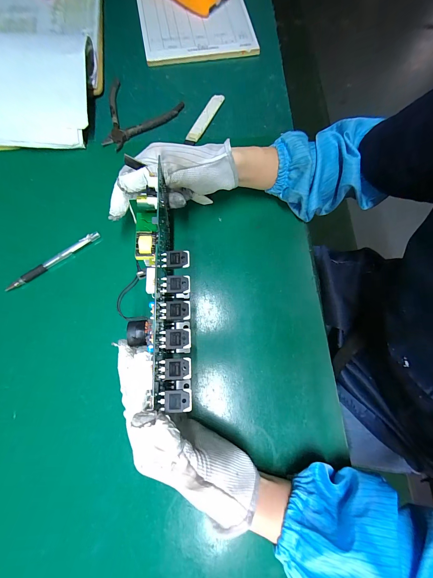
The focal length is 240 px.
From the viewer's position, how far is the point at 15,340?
0.305 meters

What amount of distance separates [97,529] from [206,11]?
83.6 cm

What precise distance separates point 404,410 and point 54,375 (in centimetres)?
46.2

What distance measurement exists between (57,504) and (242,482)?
19.6 cm

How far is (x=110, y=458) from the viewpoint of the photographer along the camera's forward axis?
26.5 cm

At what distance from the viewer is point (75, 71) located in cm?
38.0

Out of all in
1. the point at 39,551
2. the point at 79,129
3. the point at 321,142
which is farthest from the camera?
the point at 79,129

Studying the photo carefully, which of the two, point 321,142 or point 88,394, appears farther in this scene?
point 321,142

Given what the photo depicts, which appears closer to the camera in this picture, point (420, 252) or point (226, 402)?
point (420, 252)

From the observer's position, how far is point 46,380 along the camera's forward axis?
0.290 meters

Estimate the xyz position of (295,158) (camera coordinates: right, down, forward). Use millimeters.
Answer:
(100, -164, 304)

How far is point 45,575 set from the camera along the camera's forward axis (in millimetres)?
235

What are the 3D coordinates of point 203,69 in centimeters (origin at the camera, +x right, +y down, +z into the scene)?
(-2.5, -41.2, 45.5)

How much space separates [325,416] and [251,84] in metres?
0.551

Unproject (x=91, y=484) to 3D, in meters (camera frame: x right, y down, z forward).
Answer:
(-0.131, 0.206, 0.256)

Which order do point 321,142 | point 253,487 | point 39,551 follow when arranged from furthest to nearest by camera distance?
point 321,142 → point 39,551 → point 253,487

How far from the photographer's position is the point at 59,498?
0.250 m

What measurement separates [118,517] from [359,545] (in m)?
0.226

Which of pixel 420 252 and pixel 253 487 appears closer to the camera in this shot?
pixel 253 487

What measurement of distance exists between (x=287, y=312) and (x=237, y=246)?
0.116m

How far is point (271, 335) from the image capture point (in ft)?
1.017

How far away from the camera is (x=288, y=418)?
282 mm

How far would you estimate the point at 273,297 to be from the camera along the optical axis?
0.324m
